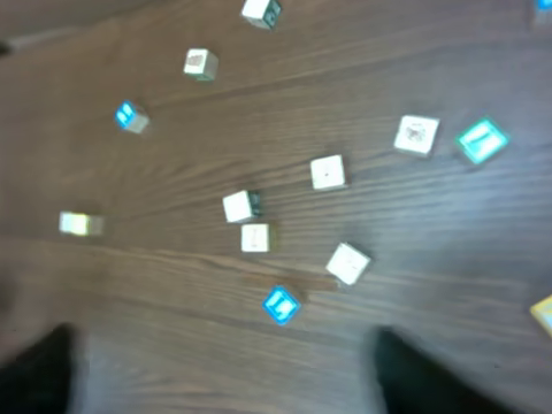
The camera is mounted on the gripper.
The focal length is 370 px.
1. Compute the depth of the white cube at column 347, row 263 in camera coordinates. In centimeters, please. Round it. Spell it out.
thirty-six centimetres
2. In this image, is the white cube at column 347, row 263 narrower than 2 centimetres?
no
